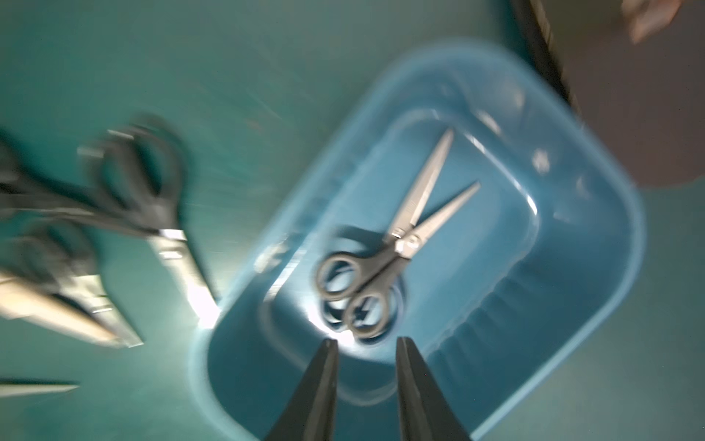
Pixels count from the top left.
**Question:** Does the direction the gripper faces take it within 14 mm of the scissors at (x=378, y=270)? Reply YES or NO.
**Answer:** NO

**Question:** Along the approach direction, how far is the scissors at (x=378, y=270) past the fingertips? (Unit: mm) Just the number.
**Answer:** 84

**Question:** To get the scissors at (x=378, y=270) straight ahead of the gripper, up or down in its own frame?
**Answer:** down

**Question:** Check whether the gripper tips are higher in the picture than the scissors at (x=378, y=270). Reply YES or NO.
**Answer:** NO

